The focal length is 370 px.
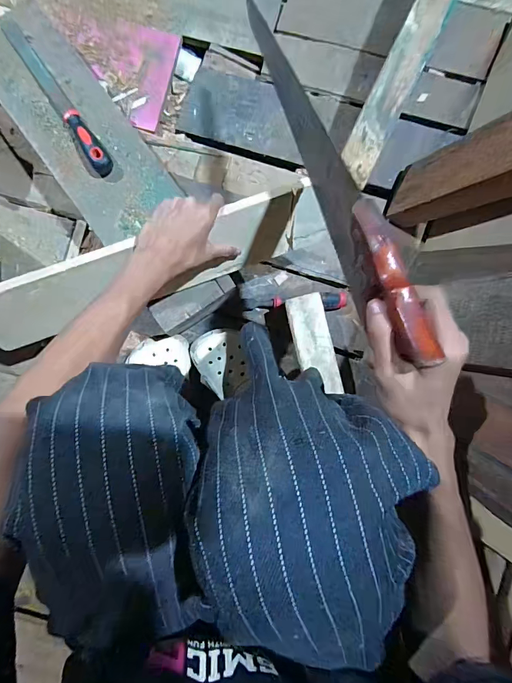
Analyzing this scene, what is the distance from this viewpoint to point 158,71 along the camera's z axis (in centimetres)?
66.0

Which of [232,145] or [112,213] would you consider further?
[232,145]

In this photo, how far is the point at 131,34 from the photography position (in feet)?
2.154

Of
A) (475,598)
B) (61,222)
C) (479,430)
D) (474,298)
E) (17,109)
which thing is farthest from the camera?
(61,222)

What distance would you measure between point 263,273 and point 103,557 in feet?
1.755

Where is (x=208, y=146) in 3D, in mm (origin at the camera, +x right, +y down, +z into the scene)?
(-87, -355, 657)

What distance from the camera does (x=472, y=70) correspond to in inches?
25.73

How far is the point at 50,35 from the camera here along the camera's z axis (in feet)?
1.857

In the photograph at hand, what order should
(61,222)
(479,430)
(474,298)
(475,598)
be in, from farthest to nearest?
(61,222), (474,298), (479,430), (475,598)

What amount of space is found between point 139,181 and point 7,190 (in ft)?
0.907

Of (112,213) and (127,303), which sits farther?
(112,213)

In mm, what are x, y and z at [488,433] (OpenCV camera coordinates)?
(235, 93, 378)

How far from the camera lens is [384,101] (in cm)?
54.5

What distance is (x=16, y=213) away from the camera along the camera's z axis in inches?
25.15

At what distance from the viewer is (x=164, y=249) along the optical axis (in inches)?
16.21

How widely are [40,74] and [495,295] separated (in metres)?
0.713

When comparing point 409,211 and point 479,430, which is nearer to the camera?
point 479,430

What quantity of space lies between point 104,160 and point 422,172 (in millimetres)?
491

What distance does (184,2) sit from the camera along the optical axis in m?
0.664

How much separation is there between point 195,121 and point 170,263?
40.7 cm

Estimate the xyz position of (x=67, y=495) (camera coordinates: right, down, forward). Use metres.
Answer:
(-0.087, 0.071, 0.168)

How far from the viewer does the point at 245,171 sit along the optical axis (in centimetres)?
64.8

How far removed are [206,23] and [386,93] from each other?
1.252ft
